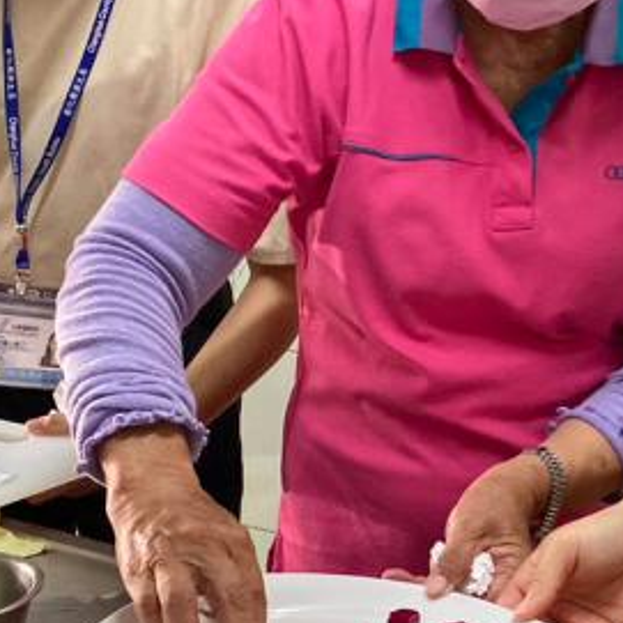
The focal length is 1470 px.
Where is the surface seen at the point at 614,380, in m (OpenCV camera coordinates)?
(0.31, 0.07, 1.48)

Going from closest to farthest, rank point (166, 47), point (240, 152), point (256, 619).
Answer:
point (256, 619) < point (240, 152) < point (166, 47)

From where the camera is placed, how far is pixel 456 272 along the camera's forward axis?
1466 millimetres

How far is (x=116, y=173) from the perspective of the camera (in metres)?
1.92

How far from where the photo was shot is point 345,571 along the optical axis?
1587mm

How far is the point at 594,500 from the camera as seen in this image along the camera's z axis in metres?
1.44

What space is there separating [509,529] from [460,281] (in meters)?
0.26

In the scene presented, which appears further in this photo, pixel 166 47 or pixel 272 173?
pixel 166 47

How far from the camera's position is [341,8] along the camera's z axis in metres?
1.51

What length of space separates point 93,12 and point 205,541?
0.91 meters

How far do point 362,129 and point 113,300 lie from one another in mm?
311

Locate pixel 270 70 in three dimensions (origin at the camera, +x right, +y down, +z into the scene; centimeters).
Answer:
(-4, -23, 148)

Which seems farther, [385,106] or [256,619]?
[385,106]

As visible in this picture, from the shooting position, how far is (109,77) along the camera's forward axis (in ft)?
6.23

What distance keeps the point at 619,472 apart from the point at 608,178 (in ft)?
0.97

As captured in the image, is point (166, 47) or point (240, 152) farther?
point (166, 47)

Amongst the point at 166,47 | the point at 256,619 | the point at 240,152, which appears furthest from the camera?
the point at 166,47

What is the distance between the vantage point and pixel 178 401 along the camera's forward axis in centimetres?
133

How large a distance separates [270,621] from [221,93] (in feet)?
1.69

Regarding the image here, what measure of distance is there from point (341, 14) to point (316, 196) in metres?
0.18

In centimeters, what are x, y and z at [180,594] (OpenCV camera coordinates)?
(-10, 22, 117)

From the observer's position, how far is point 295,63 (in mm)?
1486

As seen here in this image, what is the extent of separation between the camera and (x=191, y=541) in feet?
3.97
